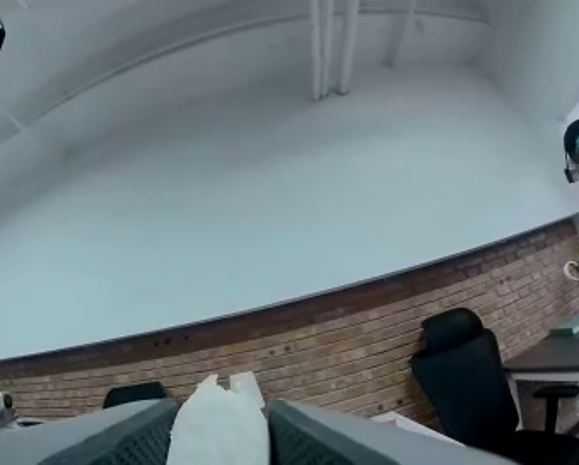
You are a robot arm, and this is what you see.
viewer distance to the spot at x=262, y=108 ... 1.8m.
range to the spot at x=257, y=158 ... 1.6m.
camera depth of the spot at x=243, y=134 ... 1.7m.
